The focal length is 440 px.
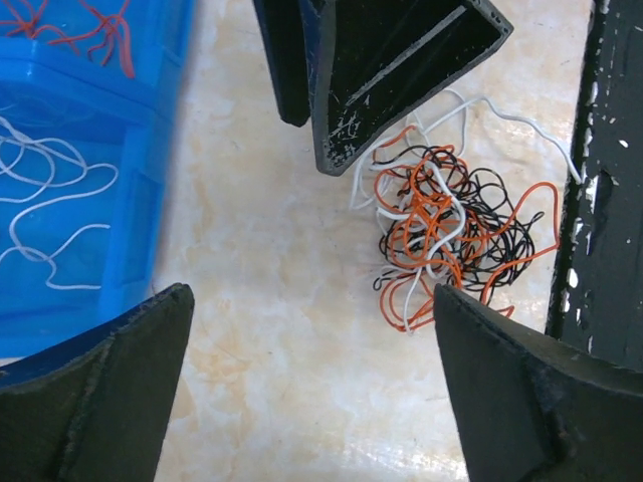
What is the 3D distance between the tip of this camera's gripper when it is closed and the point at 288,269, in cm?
15.9

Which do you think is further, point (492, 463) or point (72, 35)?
point (72, 35)

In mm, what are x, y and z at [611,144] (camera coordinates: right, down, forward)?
(191, -64, 288)

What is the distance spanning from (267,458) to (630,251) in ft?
0.92

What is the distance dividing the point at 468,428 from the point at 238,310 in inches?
8.54

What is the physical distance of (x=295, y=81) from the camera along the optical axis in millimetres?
176

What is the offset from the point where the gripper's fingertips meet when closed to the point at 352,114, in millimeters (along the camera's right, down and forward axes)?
(14, -63, 1)

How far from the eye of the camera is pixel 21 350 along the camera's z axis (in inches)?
8.68

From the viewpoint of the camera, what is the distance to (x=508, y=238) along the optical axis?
270mm

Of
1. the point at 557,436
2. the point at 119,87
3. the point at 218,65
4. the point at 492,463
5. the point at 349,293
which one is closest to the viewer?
the point at 557,436

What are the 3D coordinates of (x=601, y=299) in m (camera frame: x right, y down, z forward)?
(0.181, 0.038, 0.283)

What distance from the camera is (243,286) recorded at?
0.31 meters

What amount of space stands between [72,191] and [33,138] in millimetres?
53

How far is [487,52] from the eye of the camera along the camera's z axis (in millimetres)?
136

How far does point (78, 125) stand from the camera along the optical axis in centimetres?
28.2

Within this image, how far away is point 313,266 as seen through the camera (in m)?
0.30

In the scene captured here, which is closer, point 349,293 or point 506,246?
point 506,246

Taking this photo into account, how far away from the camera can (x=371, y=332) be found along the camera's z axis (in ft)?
0.98

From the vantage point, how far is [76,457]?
0.253 feet

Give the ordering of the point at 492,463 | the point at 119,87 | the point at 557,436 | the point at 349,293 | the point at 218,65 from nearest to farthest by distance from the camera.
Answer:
1. the point at 557,436
2. the point at 492,463
3. the point at 119,87
4. the point at 349,293
5. the point at 218,65

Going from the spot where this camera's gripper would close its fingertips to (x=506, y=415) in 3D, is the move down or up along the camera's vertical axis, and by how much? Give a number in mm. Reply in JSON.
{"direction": "down", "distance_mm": 18}

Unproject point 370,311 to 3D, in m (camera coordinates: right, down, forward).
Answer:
(0.033, 0.049, 0.300)

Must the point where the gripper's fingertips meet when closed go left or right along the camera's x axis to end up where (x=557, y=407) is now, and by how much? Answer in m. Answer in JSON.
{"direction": "right", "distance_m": 0.044}

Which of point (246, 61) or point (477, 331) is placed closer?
point (477, 331)

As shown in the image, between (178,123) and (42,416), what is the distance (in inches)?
11.33

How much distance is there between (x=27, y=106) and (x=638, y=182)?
15.32 inches

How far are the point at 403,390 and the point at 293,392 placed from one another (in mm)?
75
